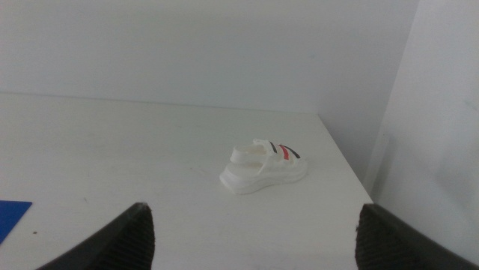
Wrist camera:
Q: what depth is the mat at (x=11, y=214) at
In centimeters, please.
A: 33.9 centimeters.
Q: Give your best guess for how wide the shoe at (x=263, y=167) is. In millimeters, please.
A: 61 millimeters.
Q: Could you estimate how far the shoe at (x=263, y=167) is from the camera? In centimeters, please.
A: 40.8 centimeters.
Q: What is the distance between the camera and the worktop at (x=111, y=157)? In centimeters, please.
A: 45.2 centimeters.
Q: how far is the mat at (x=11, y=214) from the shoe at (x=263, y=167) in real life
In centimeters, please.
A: 27.0 centimeters.
